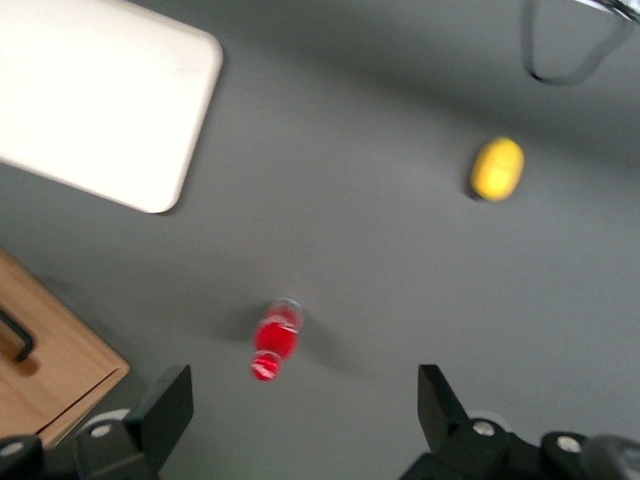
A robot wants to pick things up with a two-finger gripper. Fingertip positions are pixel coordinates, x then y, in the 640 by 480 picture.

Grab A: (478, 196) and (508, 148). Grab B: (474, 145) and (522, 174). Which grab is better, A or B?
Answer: B

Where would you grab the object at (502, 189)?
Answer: [[466, 159], [521, 180]]

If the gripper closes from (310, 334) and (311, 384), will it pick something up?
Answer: No

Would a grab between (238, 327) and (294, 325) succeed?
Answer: No

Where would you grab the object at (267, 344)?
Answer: [[242, 364], [296, 361]]

